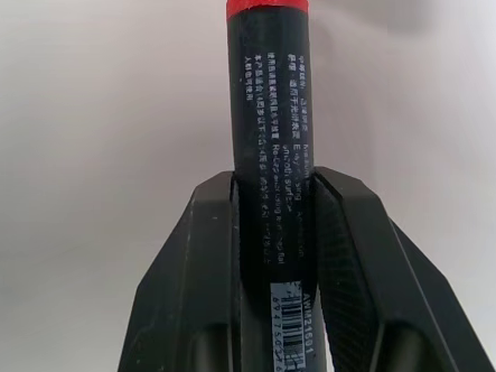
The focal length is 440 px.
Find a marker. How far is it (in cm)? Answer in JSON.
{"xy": [282, 346], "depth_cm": 8.3}
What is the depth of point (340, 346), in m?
0.071
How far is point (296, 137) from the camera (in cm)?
8.6
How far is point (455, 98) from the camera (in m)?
0.135
